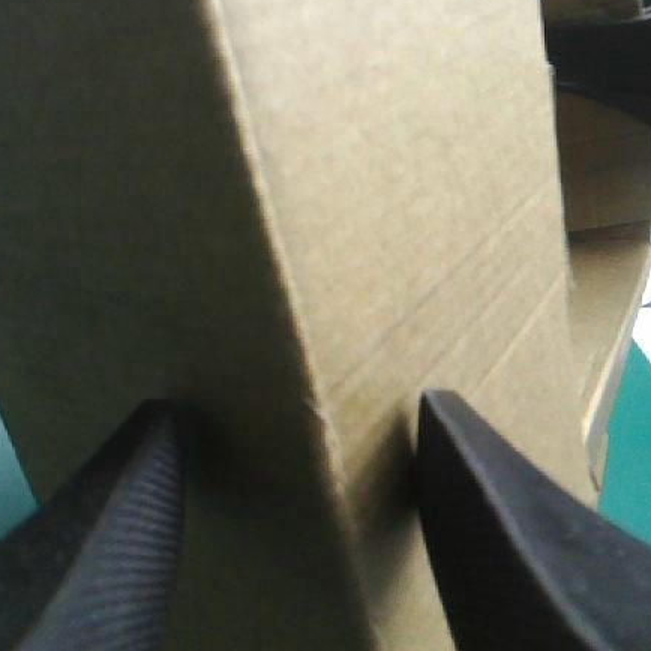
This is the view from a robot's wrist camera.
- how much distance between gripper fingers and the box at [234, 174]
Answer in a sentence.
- Distance from the claw tips to the box at [234, 174] is estimated at 0.050 meters.
